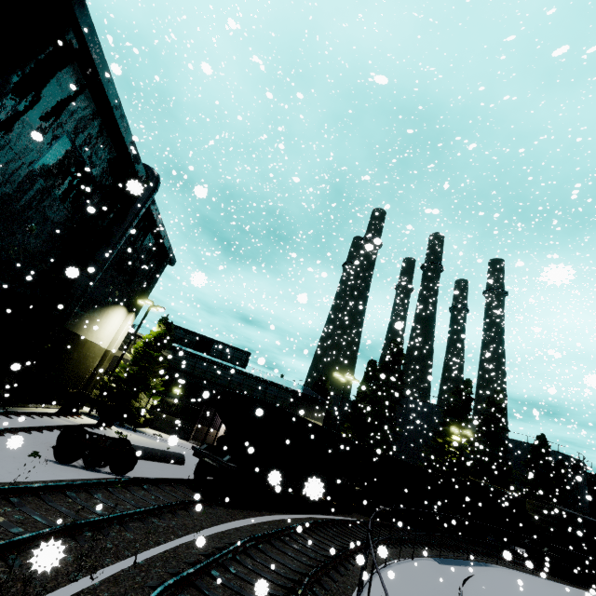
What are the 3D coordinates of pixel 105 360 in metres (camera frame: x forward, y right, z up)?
(25.91, -16.72, -5.46)

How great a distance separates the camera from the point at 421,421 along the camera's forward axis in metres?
41.3

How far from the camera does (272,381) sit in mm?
31594

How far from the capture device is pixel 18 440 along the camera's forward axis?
9.11ft

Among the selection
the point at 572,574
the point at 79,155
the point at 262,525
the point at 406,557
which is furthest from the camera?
the point at 572,574

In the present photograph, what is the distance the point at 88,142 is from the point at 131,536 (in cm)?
1797

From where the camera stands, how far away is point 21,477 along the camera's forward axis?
343 inches

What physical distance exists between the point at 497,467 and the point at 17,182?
51.3 m

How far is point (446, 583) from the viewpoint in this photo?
44.0ft

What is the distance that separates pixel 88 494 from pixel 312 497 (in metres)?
9.57

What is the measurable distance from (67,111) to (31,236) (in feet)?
20.3

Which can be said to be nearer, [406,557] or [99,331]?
[406,557]

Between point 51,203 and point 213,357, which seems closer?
point 51,203

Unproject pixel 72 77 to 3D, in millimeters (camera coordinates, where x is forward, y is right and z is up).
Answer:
(13570, -10284, 10029)

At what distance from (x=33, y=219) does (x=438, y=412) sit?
46843mm

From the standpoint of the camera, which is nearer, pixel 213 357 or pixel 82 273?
pixel 82 273

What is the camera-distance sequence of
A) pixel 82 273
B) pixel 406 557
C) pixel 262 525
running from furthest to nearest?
pixel 82 273 → pixel 406 557 → pixel 262 525

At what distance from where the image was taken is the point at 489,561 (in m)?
21.0

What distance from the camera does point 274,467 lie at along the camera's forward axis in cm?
1440

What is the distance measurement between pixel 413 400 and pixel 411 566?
104 ft

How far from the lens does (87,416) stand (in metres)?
22.5

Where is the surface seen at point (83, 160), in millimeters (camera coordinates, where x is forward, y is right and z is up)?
(16047, -11559, 7397)

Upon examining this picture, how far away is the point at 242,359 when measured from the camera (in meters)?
34.8
